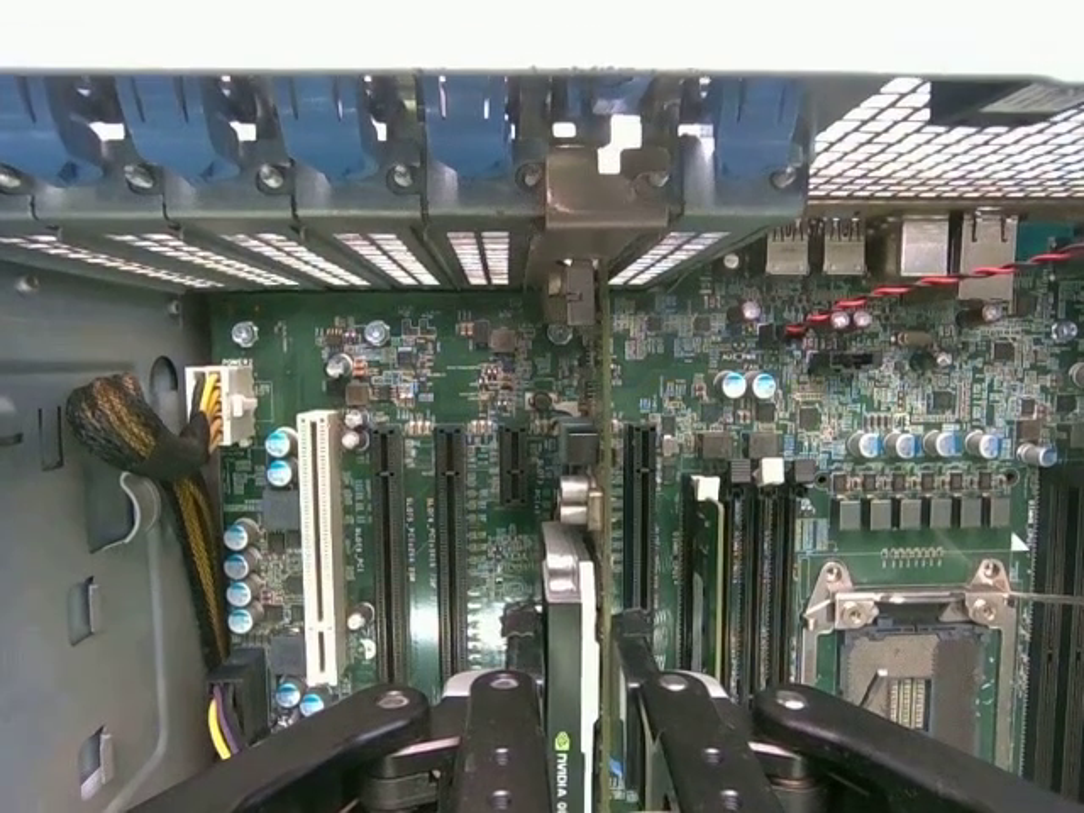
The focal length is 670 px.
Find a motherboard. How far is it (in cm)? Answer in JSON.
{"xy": [822, 490], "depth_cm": 22.3}
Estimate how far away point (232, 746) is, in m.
0.18
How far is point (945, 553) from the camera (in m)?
0.23
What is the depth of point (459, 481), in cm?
21.4
